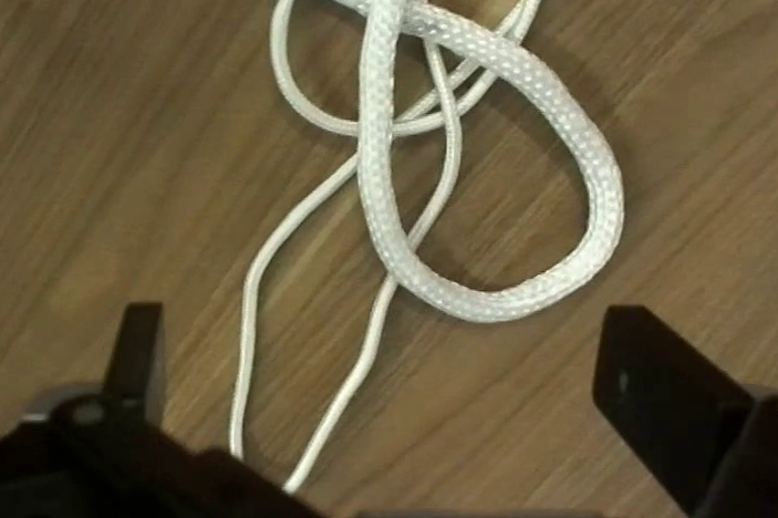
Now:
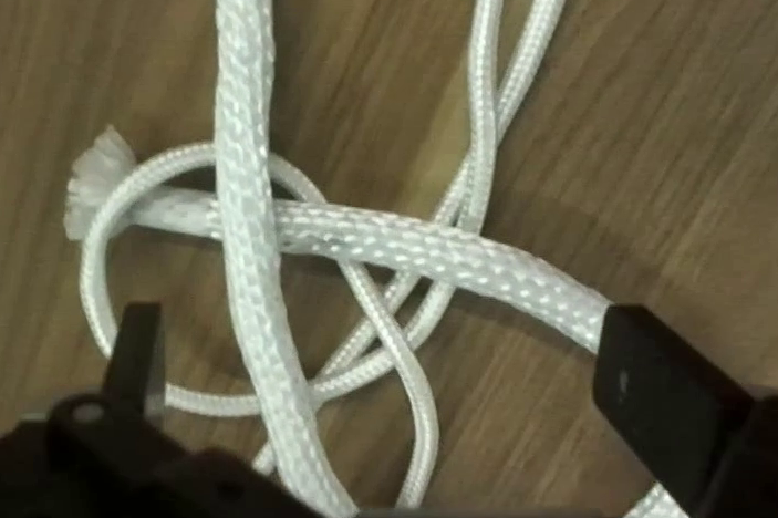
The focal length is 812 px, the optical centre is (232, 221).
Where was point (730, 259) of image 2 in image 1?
[658, 110]
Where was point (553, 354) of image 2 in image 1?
[536, 149]
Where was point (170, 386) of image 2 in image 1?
[295, 109]
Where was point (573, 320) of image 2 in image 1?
[560, 113]
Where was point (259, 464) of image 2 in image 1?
[336, 176]
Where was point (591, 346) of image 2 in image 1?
[565, 139]
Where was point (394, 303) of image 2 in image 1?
[455, 83]
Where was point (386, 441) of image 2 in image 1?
[426, 175]
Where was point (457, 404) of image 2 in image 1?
[470, 166]
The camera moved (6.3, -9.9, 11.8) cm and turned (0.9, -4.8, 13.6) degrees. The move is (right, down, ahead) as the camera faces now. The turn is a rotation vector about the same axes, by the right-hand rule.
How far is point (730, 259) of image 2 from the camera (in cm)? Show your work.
Match in image 1: (658, 110)
Lens distortion: small
Without the rotation = (658, 110) rotated by (-0.9, 4.8, -13.6) degrees = (708, 8)
Parallax in y = 8 - 259 = -251 px
Pixels from centre = 8 - 221 = -213 px
Depth = (focal length × move down - pixels from centre × move ahead) / parallax = (812 × (-9.9) - (-213) × 11.8) / (-251) = (-8038.8 - (-2513.4)) / (-251) = -5525.4 / (-251) = 22.0 cm
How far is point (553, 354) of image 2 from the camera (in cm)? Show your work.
Match in image 1: (536, 149)
Lens distortion: small
Without the rotation = (536, 149) rotated by (-0.9, 4.8, -13.6) degrees = (590, 80)
Parallax in y = 80 - 354 = -274 px
Pixels from centre = 80 - 221 = -141 px
Depth = (focal length × move down - pixels from centre × move ahead) / parallax = (812 × (-9.9) - (-141) × 11.8) / (-274) = (-8038.8 - (-1663.8)) / (-274) = -6375 / (-274) = 23.3 cm
